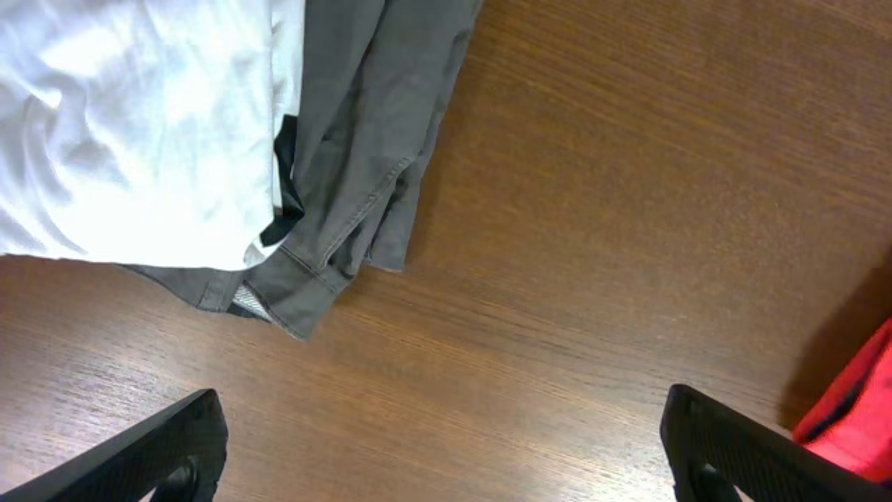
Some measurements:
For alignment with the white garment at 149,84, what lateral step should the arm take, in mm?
left by 134 mm

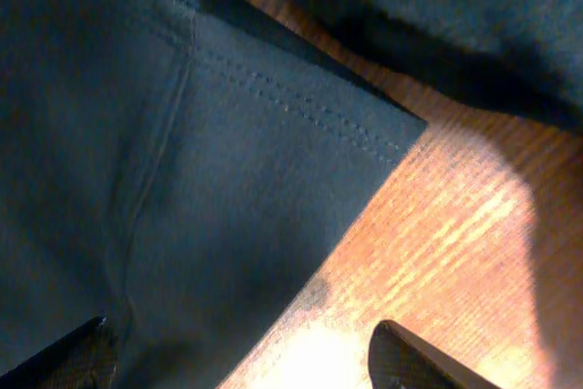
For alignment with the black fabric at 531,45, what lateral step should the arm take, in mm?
right by 38 mm

